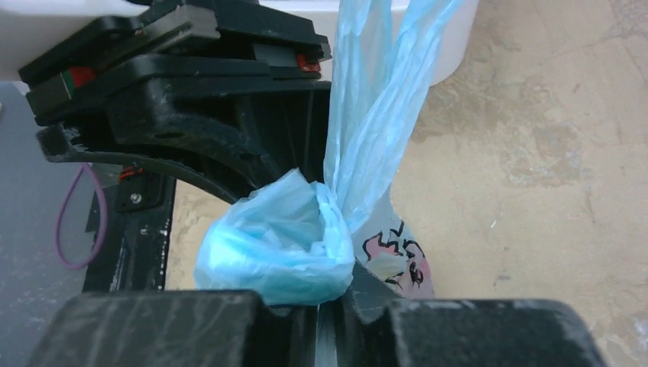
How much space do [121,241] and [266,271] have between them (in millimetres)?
450

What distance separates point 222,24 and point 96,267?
1.476 ft

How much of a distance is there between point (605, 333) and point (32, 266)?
0.66 metres

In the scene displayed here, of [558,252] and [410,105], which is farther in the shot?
[558,252]

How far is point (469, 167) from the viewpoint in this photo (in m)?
0.36

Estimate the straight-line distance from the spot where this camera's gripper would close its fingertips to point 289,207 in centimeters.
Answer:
6.1

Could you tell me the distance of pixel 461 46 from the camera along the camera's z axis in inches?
14.78

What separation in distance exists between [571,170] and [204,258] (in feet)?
1.27

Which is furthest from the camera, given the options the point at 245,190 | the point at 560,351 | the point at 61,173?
the point at 61,173

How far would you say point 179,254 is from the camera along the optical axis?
407 mm

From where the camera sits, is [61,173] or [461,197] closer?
[461,197]

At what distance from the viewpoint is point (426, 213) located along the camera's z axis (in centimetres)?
35.5

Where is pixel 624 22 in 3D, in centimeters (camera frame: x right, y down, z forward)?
(35.5, -19.9, 39.6)

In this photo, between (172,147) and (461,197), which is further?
(461,197)

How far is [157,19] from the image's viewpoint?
7.9cm

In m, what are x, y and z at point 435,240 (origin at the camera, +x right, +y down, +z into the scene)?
(0.109, 0.054, 0.341)

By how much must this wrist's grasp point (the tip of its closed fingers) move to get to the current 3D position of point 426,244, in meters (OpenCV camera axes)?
(0.101, 0.032, 0.192)

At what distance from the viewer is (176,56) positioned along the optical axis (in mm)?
83

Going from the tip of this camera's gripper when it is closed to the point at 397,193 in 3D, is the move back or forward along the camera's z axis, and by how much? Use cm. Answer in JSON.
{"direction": "forward", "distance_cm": 22.4}

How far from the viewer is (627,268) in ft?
0.95

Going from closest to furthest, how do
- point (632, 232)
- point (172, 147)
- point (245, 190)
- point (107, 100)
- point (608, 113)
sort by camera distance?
point (107, 100)
point (172, 147)
point (245, 190)
point (632, 232)
point (608, 113)

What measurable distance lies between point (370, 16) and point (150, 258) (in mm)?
402

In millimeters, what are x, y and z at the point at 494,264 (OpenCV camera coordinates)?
(158, 74, 317)

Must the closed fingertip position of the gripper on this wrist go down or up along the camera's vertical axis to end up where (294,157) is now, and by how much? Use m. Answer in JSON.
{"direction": "up", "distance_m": 0.039}

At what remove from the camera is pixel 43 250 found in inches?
17.80

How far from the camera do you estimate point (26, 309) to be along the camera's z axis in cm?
41.7
